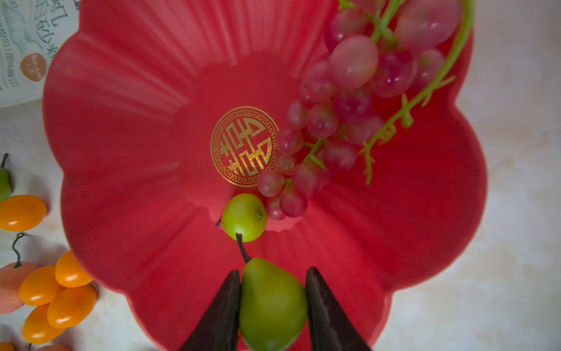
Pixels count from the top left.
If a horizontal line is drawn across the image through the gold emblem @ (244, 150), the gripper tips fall below it.
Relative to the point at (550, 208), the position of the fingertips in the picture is lower.
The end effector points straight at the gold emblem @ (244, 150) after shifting 0.02 metres to the left and 0.03 metres up.
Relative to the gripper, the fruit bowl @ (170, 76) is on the left.
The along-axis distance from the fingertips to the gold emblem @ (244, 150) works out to 0.08 metres.
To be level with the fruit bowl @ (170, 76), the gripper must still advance 0.11 metres.
